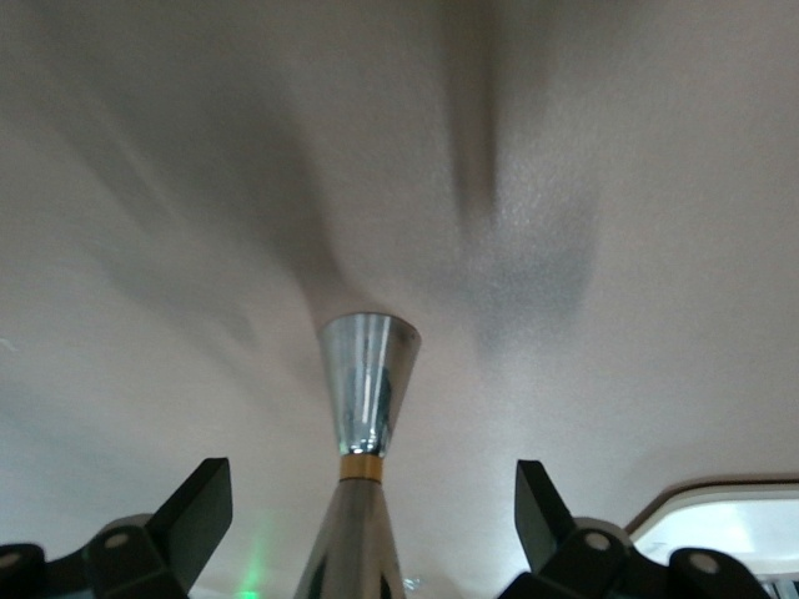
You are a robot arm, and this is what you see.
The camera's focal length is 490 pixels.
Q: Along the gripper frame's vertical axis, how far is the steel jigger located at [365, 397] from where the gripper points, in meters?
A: up 0.029m
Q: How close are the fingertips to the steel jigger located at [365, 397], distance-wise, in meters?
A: around 0.030m
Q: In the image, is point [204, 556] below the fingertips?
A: yes
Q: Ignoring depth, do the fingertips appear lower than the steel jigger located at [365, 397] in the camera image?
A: yes
